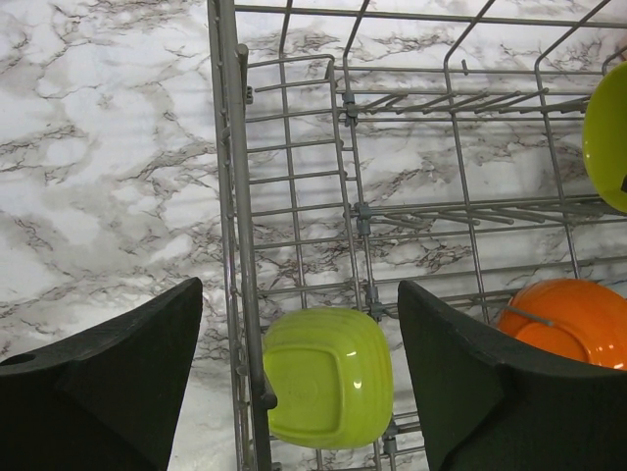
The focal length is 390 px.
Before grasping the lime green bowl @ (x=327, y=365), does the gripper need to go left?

no

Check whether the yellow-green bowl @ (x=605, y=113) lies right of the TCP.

yes

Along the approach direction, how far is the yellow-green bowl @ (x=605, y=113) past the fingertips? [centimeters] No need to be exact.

20 centimeters

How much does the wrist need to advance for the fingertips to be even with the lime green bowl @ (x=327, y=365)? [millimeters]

17 millimeters

